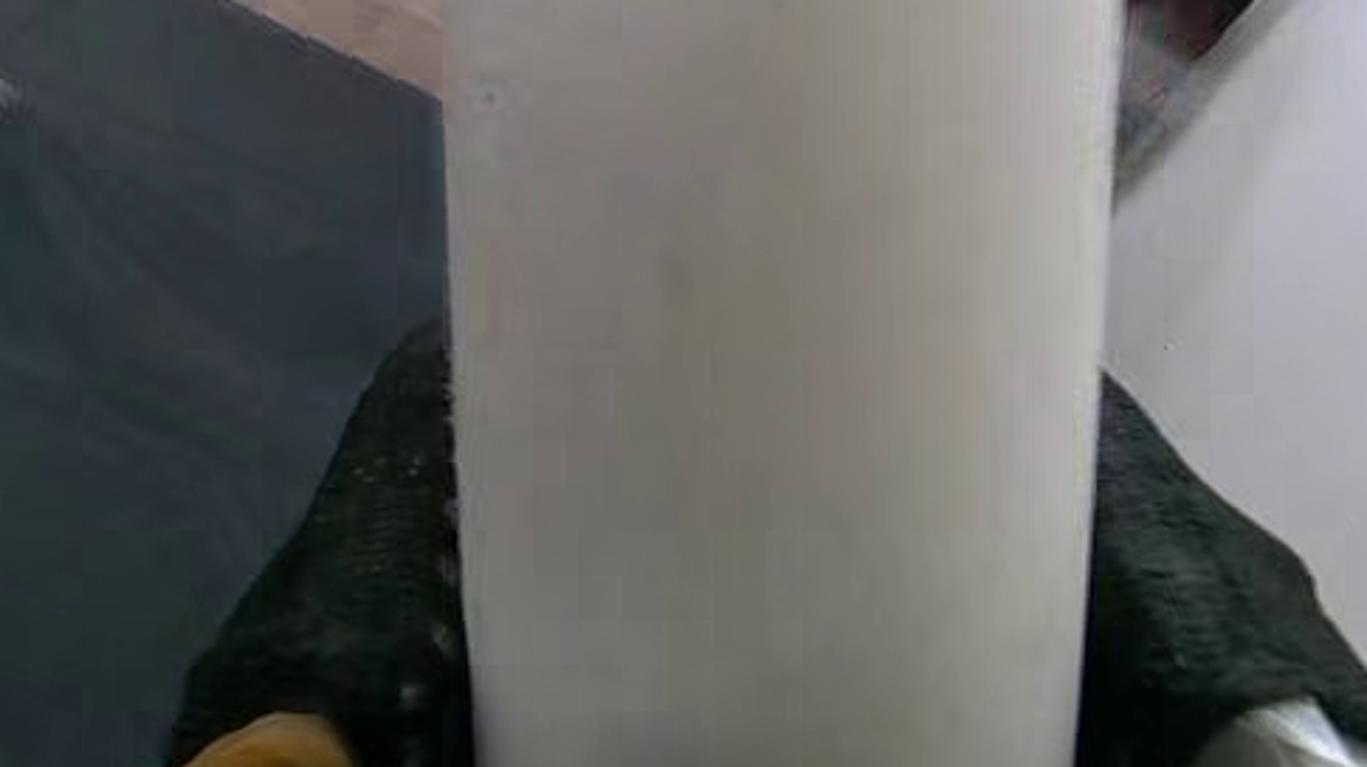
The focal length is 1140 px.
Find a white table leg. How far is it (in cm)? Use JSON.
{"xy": [779, 193], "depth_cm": 5.2}
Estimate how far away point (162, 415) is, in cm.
33.6
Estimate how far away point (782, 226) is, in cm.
5.2
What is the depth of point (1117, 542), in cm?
6.2
